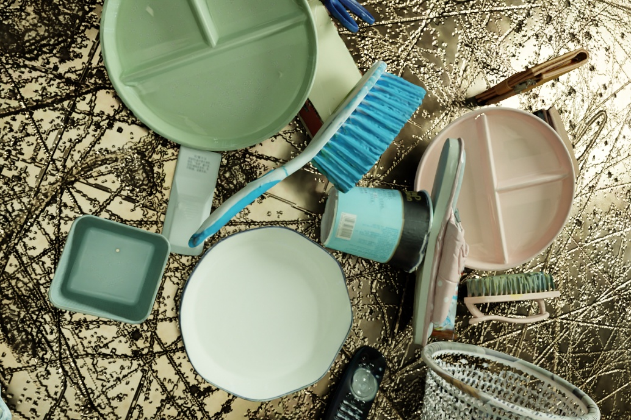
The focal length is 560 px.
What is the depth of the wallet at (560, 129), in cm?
84.4
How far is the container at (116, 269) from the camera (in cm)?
57.6
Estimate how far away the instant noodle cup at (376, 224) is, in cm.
71.0
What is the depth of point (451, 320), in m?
0.776
